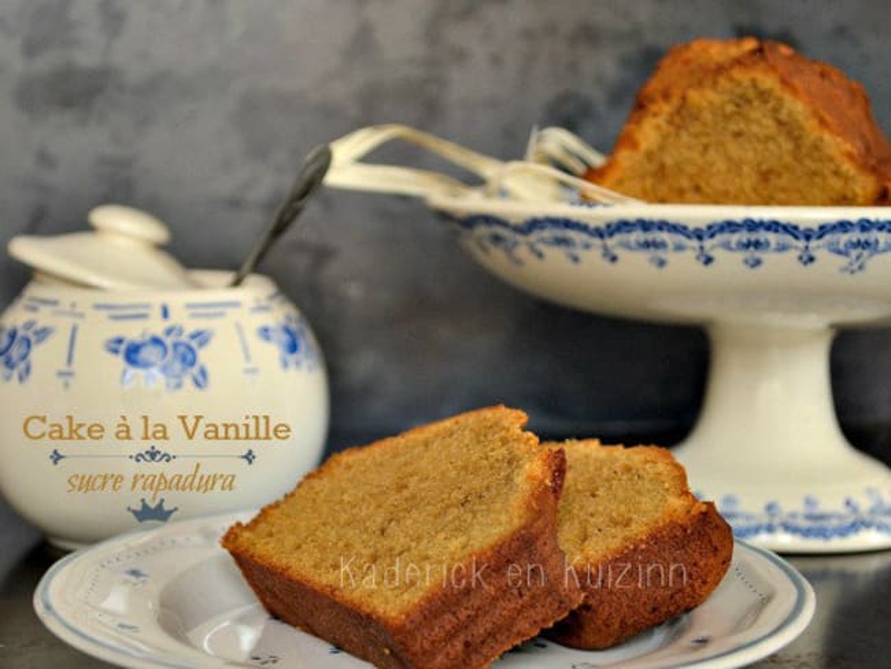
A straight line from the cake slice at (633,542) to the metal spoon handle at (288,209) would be 195 mm long.
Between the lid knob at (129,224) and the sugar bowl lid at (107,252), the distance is 15 mm.
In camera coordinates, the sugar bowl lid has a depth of 688 mm.
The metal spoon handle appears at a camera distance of 701 mm.
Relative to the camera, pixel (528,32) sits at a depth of 816 mm.
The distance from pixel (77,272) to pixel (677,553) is 231 mm.
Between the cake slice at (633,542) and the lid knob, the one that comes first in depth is the cake slice.
